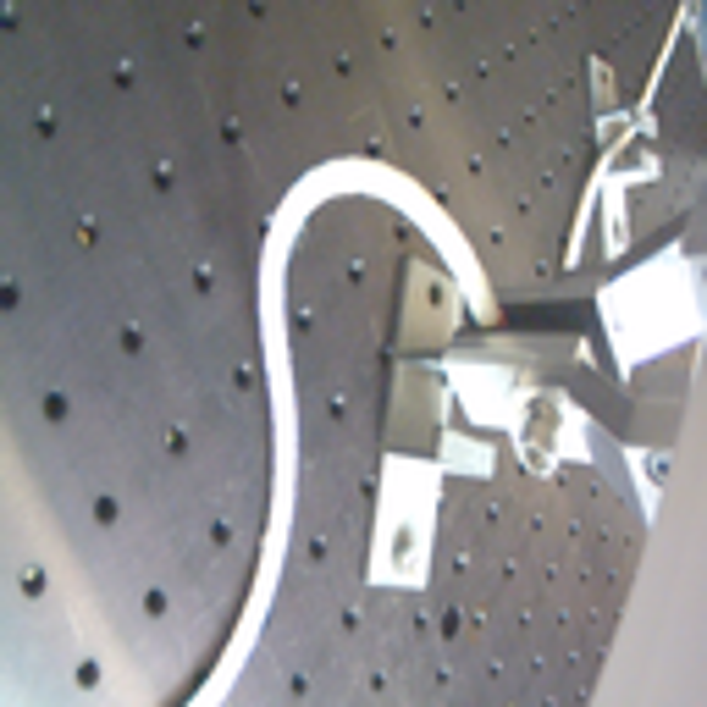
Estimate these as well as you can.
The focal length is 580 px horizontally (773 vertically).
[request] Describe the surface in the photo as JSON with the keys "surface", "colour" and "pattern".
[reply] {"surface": "metal board", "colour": "grey", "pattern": "rows of holes"}
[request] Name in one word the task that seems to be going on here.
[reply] Routing
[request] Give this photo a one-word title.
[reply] Cable
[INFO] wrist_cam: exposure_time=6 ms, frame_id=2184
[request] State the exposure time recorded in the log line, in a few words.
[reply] 6 ms
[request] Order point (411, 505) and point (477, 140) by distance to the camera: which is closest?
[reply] Should be point (411, 505).
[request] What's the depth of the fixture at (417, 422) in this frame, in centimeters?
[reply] The camera is 20.5 cm from the fixture at (417, 422).
